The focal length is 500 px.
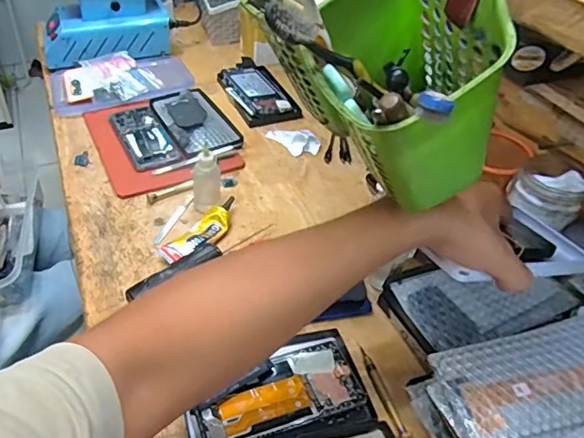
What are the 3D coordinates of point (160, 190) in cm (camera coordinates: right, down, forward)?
(-18.9, -4.1, 68.4)

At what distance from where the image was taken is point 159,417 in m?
0.304

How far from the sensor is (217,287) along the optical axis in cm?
32.1

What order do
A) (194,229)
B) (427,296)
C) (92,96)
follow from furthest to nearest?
(92,96) > (194,229) > (427,296)

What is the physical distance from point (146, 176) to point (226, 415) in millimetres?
374

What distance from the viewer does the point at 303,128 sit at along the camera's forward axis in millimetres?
802

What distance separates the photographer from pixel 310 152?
78.1cm

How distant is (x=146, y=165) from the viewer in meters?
0.709

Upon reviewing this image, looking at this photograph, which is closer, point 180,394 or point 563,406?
point 180,394

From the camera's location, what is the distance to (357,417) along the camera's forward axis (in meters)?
0.480

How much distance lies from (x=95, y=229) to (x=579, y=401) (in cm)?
53.3

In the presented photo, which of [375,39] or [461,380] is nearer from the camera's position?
[375,39]

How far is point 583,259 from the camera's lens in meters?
0.511

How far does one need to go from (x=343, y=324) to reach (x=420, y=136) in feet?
1.101

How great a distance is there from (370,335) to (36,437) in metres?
0.397

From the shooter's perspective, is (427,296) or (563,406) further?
(427,296)

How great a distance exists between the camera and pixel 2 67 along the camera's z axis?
6.229 feet

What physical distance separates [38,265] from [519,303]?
25.64 inches

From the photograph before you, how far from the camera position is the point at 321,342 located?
52.9 centimetres

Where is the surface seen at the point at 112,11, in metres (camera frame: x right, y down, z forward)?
(-0.324, -0.375, 0.855)

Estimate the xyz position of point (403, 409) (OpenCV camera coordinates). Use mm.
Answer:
(104, 184, 501)

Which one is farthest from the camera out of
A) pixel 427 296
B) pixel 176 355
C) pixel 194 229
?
pixel 194 229

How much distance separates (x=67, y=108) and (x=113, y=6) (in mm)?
199
